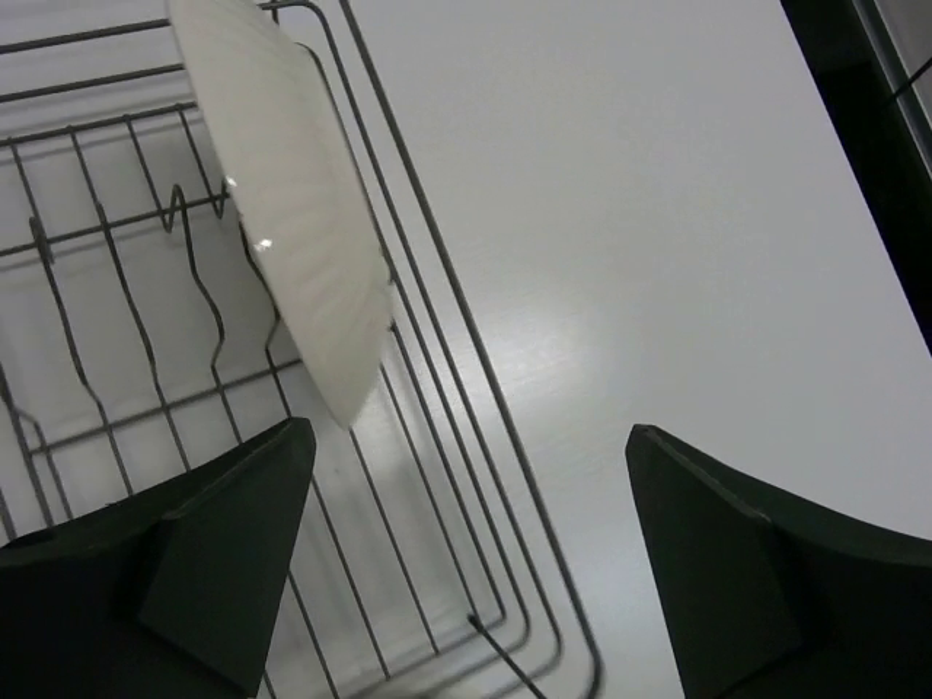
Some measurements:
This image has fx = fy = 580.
Straight-line distance, gripper fingertips to the dish rack at pixel x=147, y=350? Reply in plain English. -> From the end effector fingertips to the dish rack at pixel x=147, y=350 it is 270 mm.
